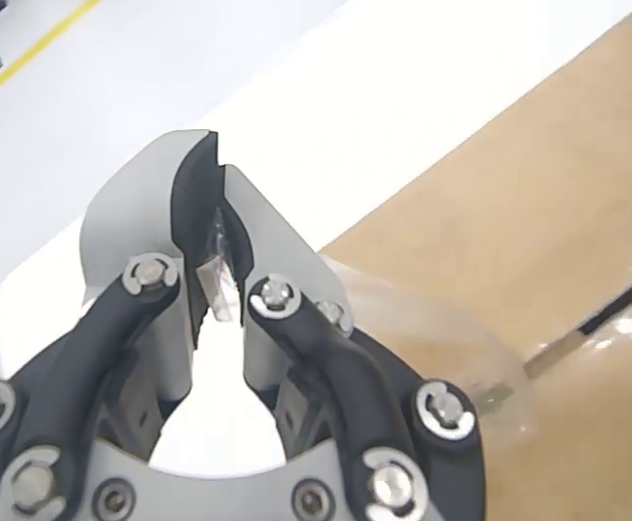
Along the camera's viewing axis, pixel x=305, y=372 is 8.7 cm out.
Along the camera's viewing axis, pixel x=8, y=133 is 171.3 cm out.
Along the camera's viewing axis, pixel x=476, y=323 is 27.7 cm out.
Along the camera's viewing axis, pixel x=539, y=330 is 27.0 cm out.
Along the camera's viewing axis, pixel x=259, y=432 is 45.6 cm out.
Along the camera's viewing axis, pixel x=576, y=397 is 25.7 cm out.
